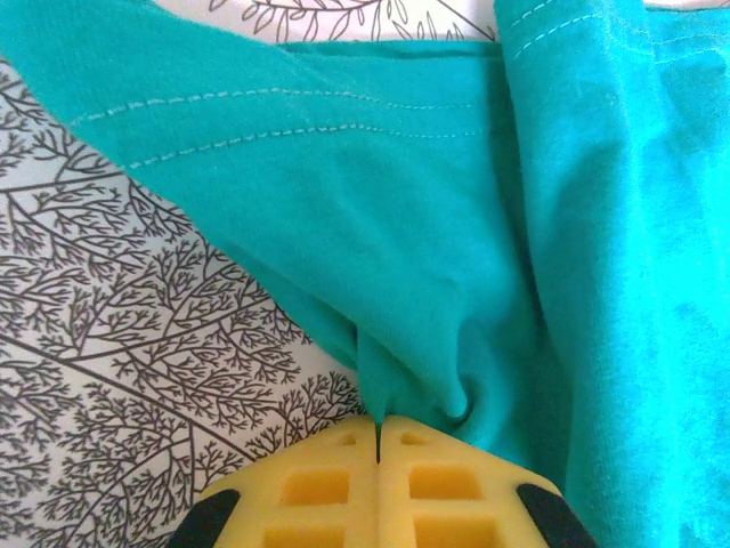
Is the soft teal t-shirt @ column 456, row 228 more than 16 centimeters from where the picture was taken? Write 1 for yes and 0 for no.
0
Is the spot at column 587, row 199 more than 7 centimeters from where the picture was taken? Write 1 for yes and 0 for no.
1
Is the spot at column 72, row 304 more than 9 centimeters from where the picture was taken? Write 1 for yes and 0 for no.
0
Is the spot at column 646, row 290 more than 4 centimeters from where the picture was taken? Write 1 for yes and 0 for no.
1
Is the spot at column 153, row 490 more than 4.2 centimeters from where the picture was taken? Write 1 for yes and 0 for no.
1
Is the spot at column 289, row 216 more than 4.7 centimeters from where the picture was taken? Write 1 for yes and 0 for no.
1
